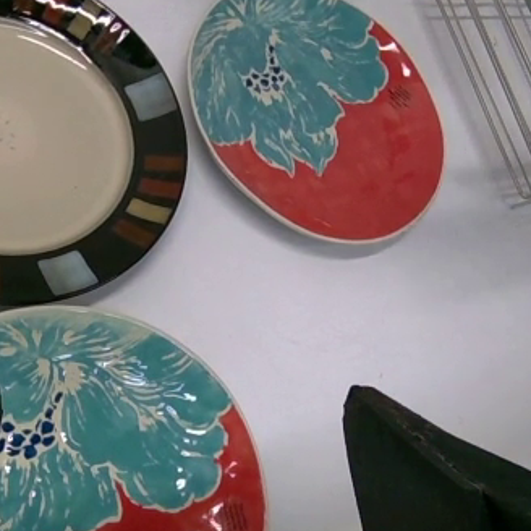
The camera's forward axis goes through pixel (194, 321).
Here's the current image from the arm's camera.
**Estimate the flower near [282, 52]'s position minus the fingertip point, component-wise along the camera axes x right, y forward, z up, in cm.**
(7.2, 32.7, 21.9)

